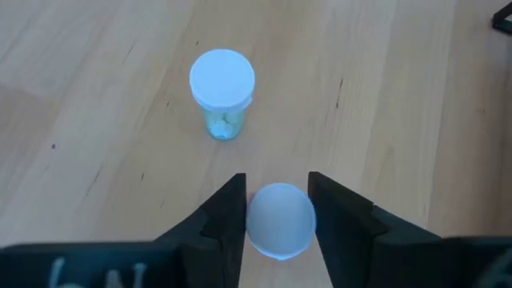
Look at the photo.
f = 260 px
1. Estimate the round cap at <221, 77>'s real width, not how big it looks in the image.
~2.6 cm
